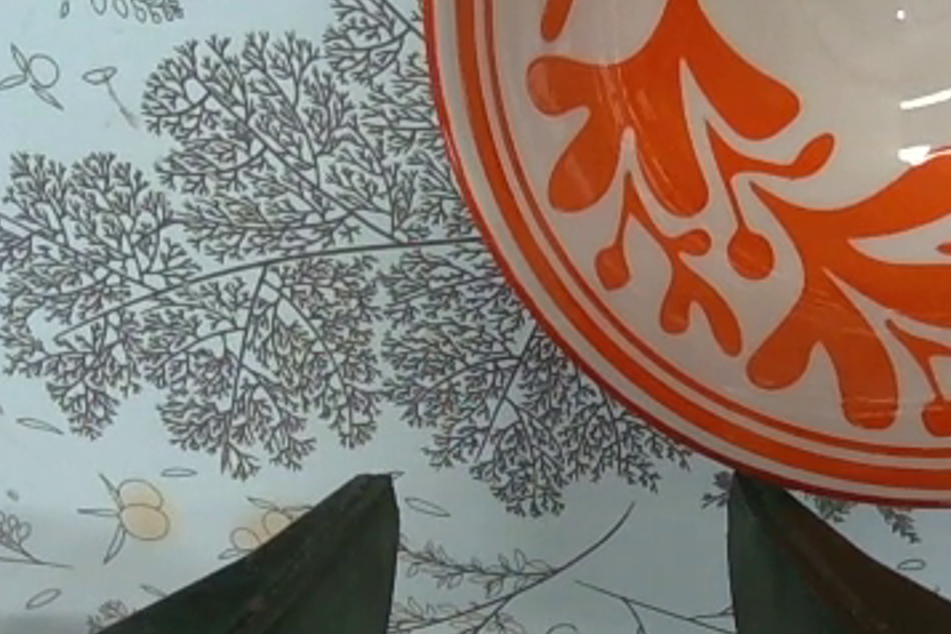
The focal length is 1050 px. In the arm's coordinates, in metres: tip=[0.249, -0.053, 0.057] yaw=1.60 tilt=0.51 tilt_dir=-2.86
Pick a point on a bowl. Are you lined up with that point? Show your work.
Bowl: pixel (931, 83)
Where the gripper would land: (597, 372)
Error right in the picture ≈ 0.051 m
Error up in the picture ≈ 0.055 m
Picture right, in the arm's axes = (cos(yaw), sin(yaw)) = (cos(1.60), sin(1.60)) = (-0.029, 1.000)
Picture up, in the arm's axes = (-sin(yaw), cos(yaw)) = (-1.000, -0.029)
Move = error right * picture right + error up * picture up = 0.051 * (-0.029, 1.000) + 0.055 * (-1.000, -0.029) = (-0.056, 0.049) m
Goal = tip + move = (0.249, -0.053) + (-0.056, 0.049) = (0.193, -0.004) m
Distance to move = sqrt((-0.056)^2 + 0.049^2) = 0.074 m
Lined up (within 0.02 m)? 0.074 >= 0.02, so no
